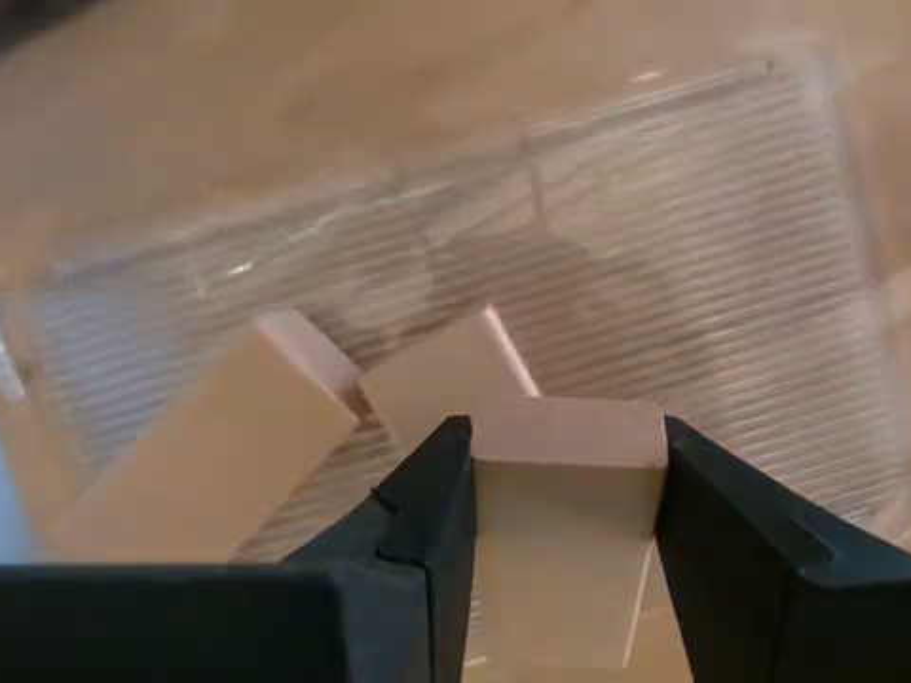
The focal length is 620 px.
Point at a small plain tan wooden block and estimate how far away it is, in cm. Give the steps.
Position in the image: (249, 429)
Edge pixels: (159, 417), (266, 520)
Size in the image = sqrt((266 - 159)^2 + (520 - 417)^2) = 149 px
Actual size ≈ 2.9 cm
Depth = focal length * actual size / size in the image = 620 * 2.9 / 149 = 12.1 cm
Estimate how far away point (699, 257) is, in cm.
15.0
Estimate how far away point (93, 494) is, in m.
0.121
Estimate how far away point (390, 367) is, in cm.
11.7
